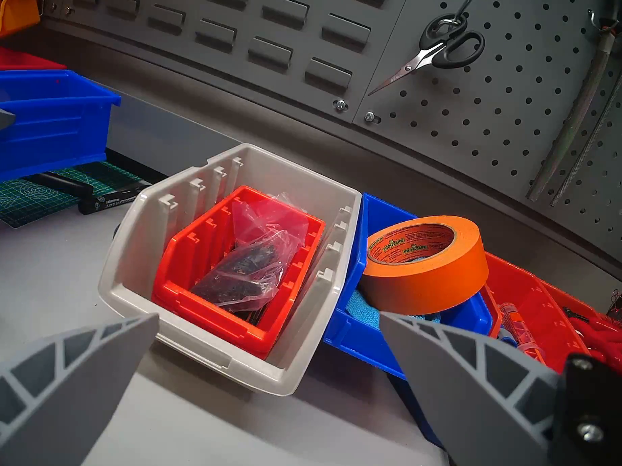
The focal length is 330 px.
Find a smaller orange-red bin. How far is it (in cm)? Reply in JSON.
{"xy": [205, 242], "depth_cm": 27.8}
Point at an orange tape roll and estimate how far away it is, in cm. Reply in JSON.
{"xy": [427, 263], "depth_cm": 24.1}
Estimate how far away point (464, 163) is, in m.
0.355
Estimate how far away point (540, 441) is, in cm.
4.7
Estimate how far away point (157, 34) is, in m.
0.401
